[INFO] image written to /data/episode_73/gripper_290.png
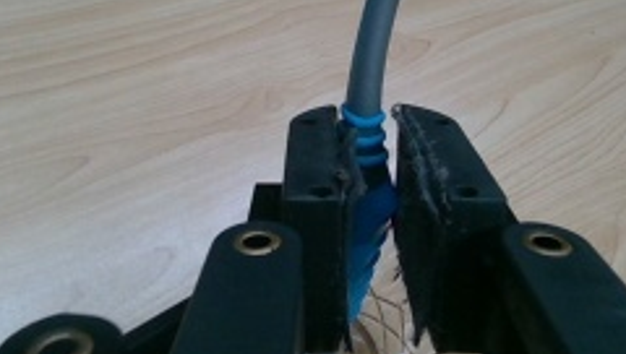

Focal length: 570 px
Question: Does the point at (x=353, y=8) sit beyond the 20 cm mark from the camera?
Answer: Yep

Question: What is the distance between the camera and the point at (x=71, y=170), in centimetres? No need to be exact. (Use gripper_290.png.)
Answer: 28 cm

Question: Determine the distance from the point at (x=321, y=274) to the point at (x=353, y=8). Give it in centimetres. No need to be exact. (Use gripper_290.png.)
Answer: 33 cm

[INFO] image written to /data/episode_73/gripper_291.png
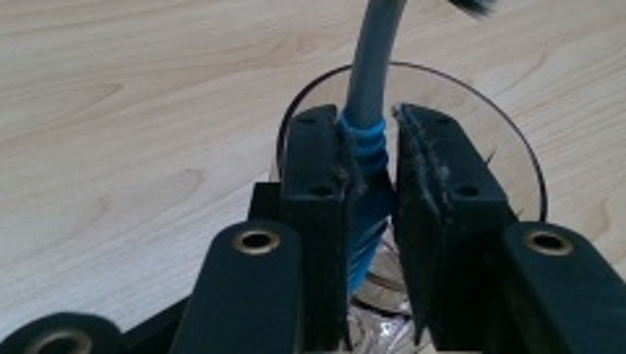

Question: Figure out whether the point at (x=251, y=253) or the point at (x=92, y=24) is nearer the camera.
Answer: The point at (x=251, y=253)

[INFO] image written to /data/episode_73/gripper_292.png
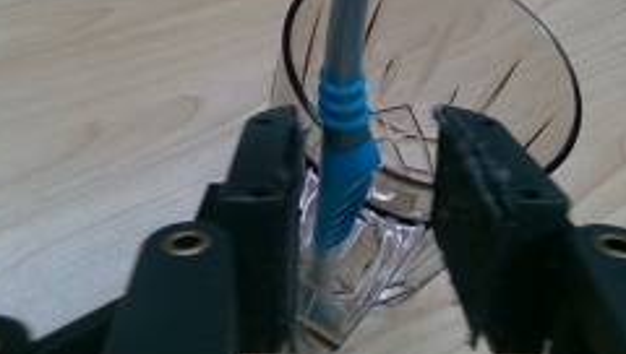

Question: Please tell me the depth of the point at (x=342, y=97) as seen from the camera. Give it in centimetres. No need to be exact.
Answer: 8 cm

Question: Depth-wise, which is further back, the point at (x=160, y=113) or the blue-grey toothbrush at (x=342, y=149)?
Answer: The point at (x=160, y=113)

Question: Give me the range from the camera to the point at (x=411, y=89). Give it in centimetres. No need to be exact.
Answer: 21 cm

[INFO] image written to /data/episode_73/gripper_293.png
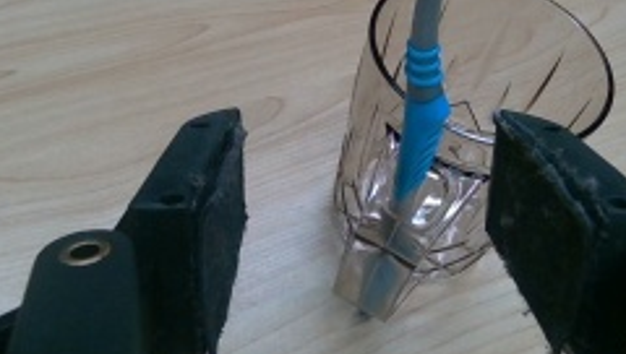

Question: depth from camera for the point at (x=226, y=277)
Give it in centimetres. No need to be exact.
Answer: 9 cm

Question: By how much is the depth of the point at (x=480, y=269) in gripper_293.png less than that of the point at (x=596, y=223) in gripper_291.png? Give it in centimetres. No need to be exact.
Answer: 4 cm

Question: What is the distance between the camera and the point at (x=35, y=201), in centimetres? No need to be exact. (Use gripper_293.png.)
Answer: 24 cm

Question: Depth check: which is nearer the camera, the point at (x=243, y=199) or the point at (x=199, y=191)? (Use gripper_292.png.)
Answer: The point at (x=243, y=199)

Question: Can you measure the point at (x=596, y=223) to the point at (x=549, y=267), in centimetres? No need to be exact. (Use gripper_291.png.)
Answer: 25 cm

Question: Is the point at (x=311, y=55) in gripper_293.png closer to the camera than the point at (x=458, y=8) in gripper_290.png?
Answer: Yep

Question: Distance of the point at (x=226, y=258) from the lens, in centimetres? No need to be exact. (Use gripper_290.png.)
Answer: 7 cm

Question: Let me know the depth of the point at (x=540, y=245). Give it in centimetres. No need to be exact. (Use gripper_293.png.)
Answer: 9 cm

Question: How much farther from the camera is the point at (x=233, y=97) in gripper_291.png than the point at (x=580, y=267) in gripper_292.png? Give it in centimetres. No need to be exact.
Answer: 22 cm

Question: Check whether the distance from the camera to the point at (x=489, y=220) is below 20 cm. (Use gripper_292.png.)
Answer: Yep

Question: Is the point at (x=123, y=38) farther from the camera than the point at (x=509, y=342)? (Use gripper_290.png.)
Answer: Yep

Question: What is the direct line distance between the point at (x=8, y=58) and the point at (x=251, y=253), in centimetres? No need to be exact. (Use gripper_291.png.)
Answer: 26 cm

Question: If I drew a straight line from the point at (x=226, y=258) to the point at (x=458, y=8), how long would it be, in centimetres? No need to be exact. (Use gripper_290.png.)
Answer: 37 cm

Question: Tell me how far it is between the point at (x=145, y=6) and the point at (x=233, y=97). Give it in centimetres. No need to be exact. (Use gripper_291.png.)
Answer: 8 cm

